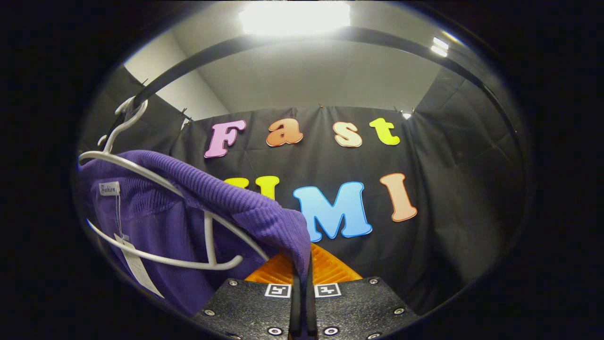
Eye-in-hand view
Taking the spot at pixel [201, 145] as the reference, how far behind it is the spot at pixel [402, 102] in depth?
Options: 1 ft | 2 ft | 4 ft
4 ft
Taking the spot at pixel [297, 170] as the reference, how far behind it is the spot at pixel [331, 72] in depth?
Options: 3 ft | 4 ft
3 ft
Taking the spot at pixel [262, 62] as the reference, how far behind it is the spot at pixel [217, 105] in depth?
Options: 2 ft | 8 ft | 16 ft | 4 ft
2 ft
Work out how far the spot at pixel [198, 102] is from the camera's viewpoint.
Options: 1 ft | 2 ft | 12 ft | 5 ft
5 ft
